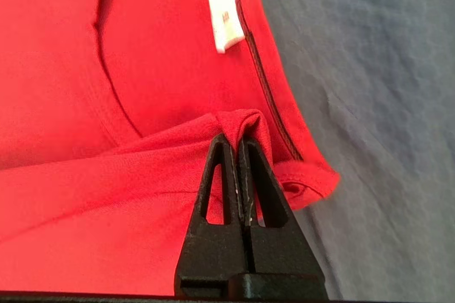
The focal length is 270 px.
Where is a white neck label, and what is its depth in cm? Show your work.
Position in the image: (225, 24)
Edge pixels: (212, 25), (239, 21)
Size in the image = √((239 - 212)² + (25 - 21)²) = 27 px
Real size ≈ 1.4 cm
Depth = focal length × real size / size in the image = 270 × 1.4 / 27 = 14.0 cm
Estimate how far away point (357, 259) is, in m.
0.14
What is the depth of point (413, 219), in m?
0.13
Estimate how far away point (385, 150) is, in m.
0.13
